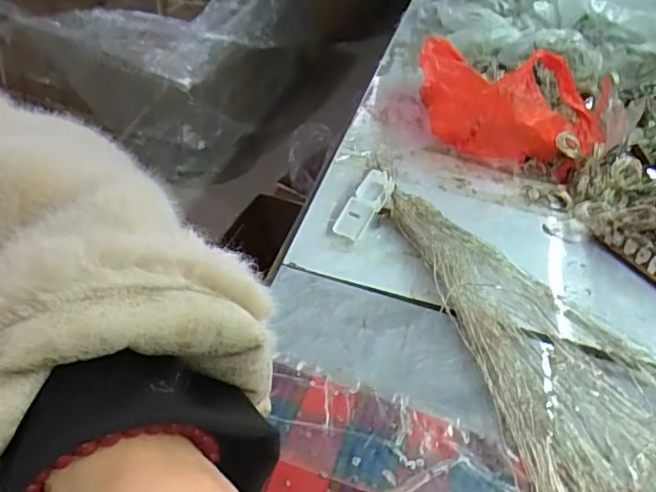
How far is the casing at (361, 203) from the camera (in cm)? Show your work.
Edge pixels: (386, 171), (339, 235)
Actual size ≈ 5.3 cm
Apparent size = sqrt((386 - 339)^2 + (235 - 171)^2) = 79 px
Focal length ≈ 560 px
Distance = focal length * actual size / apparent size = 560 * 5.3 / 79 = 37.6 cm
